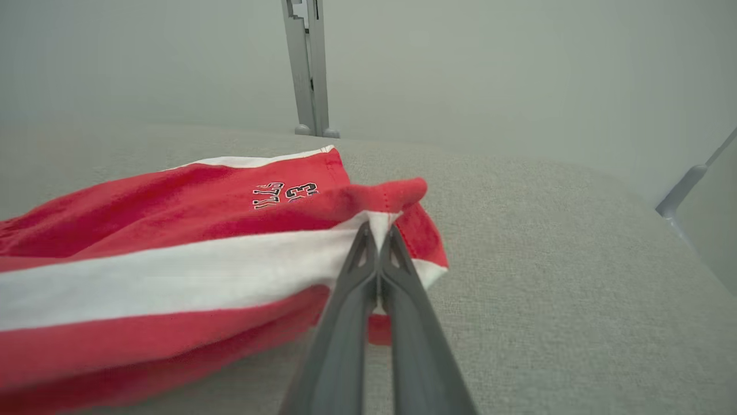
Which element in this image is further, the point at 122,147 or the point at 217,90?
the point at 217,90

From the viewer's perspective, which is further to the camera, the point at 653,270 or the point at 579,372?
the point at 653,270

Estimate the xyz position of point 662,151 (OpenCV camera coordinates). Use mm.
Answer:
(707, -128, 660)

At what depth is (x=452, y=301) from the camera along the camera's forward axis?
21.3 centimetres

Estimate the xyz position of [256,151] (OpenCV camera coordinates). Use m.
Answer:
(-0.141, -0.068, 0.360)

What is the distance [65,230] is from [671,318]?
1.559ft

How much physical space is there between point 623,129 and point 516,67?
0.308 m

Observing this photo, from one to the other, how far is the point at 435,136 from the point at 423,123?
4.5cm

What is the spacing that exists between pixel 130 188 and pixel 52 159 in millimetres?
206

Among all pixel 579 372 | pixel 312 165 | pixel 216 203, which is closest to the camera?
pixel 579 372

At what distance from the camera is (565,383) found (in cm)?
17.7

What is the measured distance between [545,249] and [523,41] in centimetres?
47.8

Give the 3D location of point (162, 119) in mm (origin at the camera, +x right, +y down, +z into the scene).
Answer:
(-530, -221, 724)

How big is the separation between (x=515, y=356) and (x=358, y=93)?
1.929ft

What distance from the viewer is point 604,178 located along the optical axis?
374 mm

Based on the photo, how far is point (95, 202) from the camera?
224mm

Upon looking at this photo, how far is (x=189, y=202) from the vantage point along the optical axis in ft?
0.821

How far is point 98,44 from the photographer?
0.611 m

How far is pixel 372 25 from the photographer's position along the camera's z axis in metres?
0.554

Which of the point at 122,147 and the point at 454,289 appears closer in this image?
the point at 454,289

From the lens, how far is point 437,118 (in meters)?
0.661

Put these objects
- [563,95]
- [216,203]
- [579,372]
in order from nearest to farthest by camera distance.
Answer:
[579,372] → [216,203] → [563,95]

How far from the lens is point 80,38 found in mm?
603
